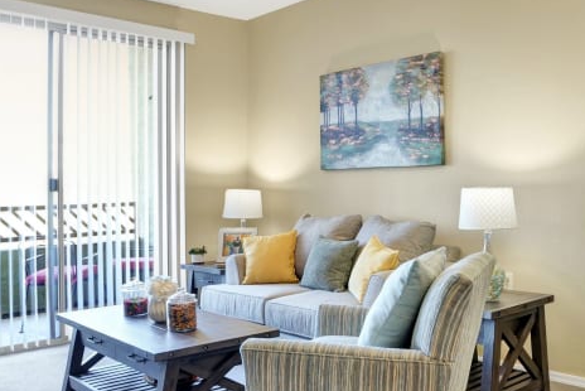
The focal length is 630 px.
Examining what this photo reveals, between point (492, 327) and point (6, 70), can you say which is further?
point (6, 70)

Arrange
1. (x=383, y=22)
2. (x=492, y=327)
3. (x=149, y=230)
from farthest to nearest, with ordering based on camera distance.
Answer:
(x=149, y=230) > (x=383, y=22) > (x=492, y=327)

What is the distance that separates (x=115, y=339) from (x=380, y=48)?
2791mm

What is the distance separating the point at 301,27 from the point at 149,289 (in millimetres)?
2879

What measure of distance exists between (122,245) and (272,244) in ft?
4.57

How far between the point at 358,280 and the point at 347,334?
1.01 metres

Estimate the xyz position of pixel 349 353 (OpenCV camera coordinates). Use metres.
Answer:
(0.21, 0.56, 2.23)

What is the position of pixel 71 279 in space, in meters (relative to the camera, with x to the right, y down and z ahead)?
(-1.63, 0.64, 5.19)

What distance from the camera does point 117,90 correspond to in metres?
5.45

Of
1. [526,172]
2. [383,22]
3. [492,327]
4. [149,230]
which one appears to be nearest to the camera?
[492,327]

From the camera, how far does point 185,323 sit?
10.8 feet

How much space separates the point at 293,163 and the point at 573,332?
2.88 metres

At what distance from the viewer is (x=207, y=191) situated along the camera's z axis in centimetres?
594

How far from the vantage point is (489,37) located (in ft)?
13.0

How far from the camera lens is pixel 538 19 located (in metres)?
3.68

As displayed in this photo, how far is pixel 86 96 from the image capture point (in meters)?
5.30

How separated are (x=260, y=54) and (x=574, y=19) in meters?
3.17

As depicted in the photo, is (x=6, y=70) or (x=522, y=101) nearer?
(x=522, y=101)

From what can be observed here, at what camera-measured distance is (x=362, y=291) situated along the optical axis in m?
3.90

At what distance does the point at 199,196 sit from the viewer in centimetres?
589

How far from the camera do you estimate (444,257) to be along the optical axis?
2.59 meters

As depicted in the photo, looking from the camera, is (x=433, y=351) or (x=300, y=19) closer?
(x=433, y=351)

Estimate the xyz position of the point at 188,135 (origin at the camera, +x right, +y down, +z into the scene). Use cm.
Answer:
(-87, -52, 582)
